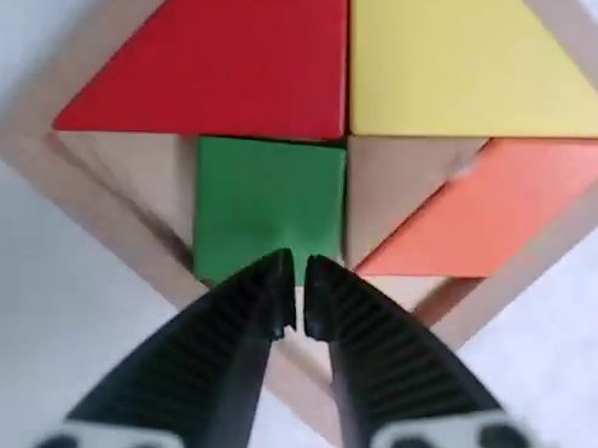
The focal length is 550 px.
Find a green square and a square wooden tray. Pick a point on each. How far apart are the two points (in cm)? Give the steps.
Green square: at (268, 204), depth ≈ 13.7 cm
Square wooden tray: at (22, 141), depth ≈ 13.5 cm
Gap in the image plane ≈ 6.2 cm
Depth gap = 13.7 − 13.5 = 0.2 cm
Total distance = √(gap in the image plane² + depth gap²) = √(6.2² + 0.2²) = 6.2 cm
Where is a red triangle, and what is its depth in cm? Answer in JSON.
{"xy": [232, 42], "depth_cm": 12.7}
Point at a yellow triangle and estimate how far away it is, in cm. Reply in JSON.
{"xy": [456, 42], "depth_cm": 12.8}
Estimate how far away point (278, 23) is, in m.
0.126
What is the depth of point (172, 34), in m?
0.126
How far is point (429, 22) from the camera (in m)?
0.127
